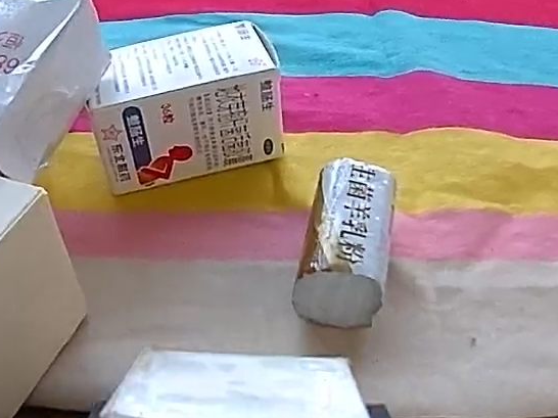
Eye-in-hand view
Prompt: what length is the foil-wrapped roll
Give it in millimeters.
Response: 52 mm end to end.

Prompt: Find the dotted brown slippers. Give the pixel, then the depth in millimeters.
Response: I can't find the dotted brown slippers in this picture.

Prompt: Find a rainbow-striped cloth. Give the pixel, then the depth in millimeters.
Response: (539, 48), 292 mm

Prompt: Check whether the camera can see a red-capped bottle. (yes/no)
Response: no

